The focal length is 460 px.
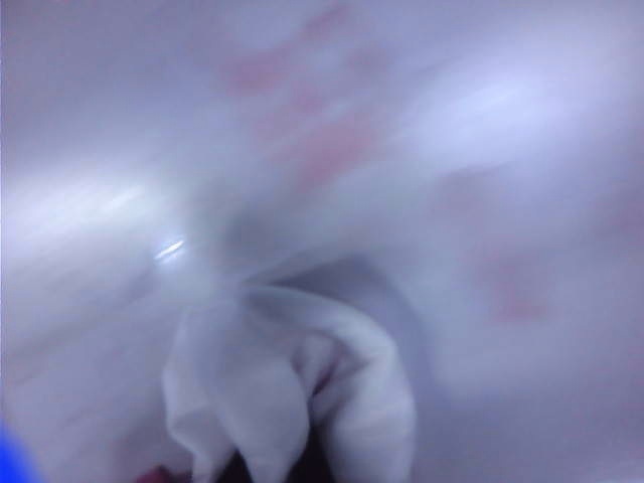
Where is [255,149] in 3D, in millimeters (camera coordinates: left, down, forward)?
(17, -21, 107)

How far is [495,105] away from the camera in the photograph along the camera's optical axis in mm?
94

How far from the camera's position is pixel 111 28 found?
0.111m

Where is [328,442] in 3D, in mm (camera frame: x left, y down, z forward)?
(0, 46, 104)

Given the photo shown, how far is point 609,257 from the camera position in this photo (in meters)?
0.093

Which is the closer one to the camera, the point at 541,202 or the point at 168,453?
the point at 541,202

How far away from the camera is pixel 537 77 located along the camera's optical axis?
0.298ft

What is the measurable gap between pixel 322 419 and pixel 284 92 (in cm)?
7.5

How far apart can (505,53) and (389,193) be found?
0.118 ft

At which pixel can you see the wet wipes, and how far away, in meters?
(292, 381), 0.104 meters

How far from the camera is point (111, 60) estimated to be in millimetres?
112

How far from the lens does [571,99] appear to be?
9.0 cm

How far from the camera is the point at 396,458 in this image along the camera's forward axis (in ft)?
0.346

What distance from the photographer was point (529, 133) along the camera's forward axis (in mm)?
93

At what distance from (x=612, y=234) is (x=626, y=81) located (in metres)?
0.030
